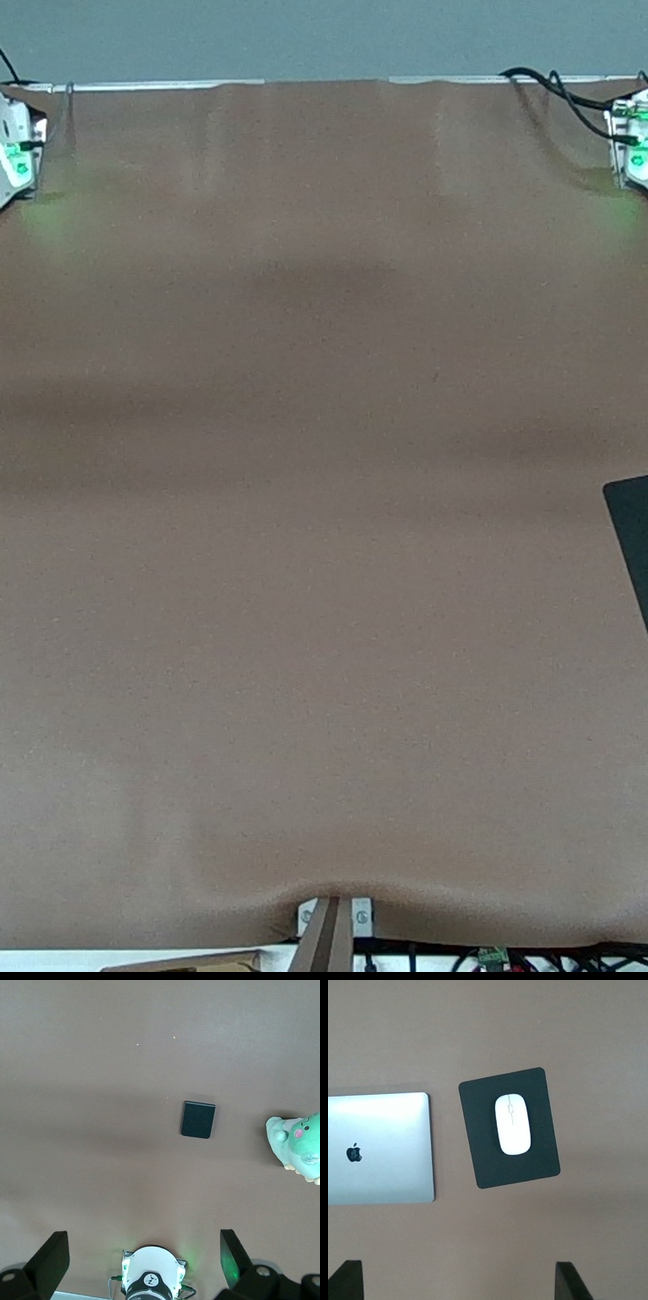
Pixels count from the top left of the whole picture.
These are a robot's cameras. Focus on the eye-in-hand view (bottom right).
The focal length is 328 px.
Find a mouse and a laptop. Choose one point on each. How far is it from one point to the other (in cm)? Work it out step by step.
Mouse: pixel (512, 1124), depth ~ 59.8 cm
Laptop: pixel (354, 1161), depth ~ 63.2 cm
Gap across the image ~ 30.9 cm
Depth gap = 63.2 - 59.8 = 3.4 cm
Straight-line distance = sqrt(gap across the image**2 + depth gap**2) = sqrt(30.9**2 + 3.4**2) = 31.1 cm
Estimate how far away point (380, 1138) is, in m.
0.624
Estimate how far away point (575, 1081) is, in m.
0.609
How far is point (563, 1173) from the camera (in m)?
0.632
